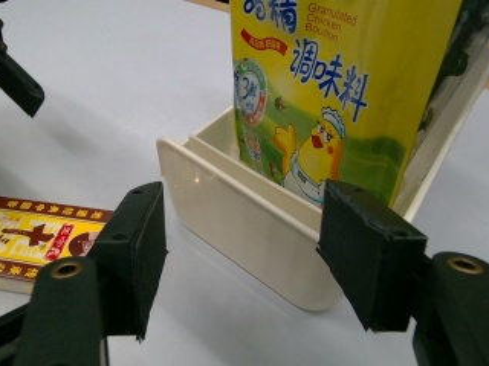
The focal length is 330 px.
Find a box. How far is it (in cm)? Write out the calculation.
Position in the image: (25, 232)
Endpoints: (16, 292), (28, 200)
Span in pixels = sqrt((28 - 16)^2 + (292 - 200)^2) = 93 px
Physical span: about 6.4 cm
Depth = focal length * physical span / span in pixels = 330 * 6.4 / 93 = 22.7 cm
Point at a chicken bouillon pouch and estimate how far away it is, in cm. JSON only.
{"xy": [336, 58], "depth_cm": 13.8}
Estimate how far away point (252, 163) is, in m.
0.247
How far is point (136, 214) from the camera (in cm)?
8.0
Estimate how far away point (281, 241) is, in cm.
15.6
